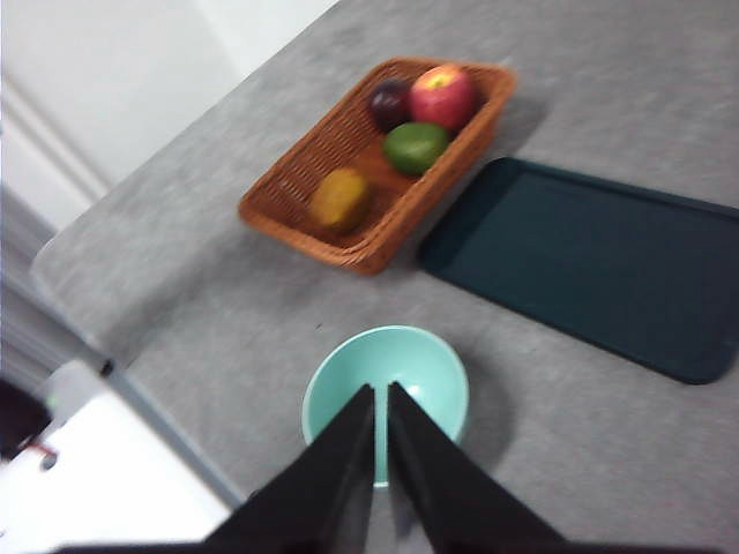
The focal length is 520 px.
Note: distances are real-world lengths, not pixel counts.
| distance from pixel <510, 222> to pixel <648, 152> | 14.6 centimeters. |
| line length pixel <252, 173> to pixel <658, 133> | 47.5 centimeters. |
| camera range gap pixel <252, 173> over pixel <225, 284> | 11.8 centimeters. |
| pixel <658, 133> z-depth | 50.8 centimeters. |
